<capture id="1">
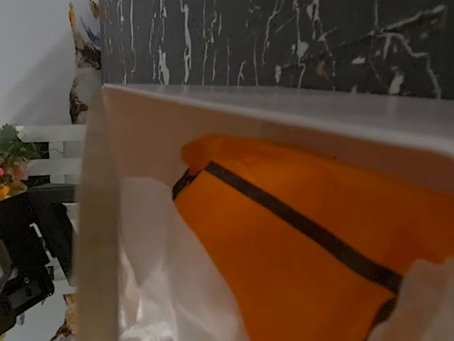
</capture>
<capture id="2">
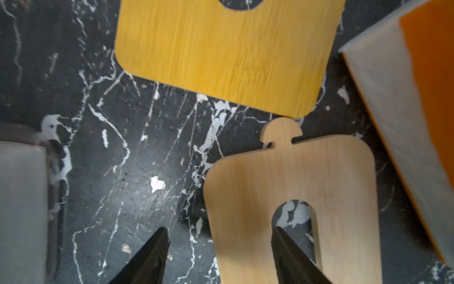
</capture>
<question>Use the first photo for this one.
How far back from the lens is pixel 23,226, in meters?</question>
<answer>0.301</answer>
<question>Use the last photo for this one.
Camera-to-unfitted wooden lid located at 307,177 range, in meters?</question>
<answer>0.100</answer>
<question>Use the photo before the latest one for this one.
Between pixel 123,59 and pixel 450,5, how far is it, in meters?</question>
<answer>0.404</answer>
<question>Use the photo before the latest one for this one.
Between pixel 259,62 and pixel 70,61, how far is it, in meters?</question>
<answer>0.477</answer>
